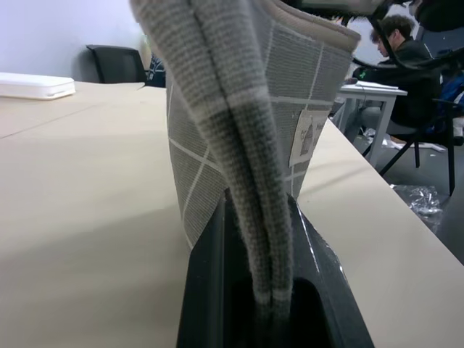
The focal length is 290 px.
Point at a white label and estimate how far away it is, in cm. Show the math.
Position in the image: (312, 121)
Opposite edges: (297, 163), (315, 111)
Apparent size = √((315 − 297)² + (163 − 111)²) = 55 px
True size ≈ 2.6 cm
Distance = focal length × true size / apparent size = 290 × 2.6 / 55 = 13.7 cm
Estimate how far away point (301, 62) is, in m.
0.109
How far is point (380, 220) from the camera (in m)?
0.226
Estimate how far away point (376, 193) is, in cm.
26.7
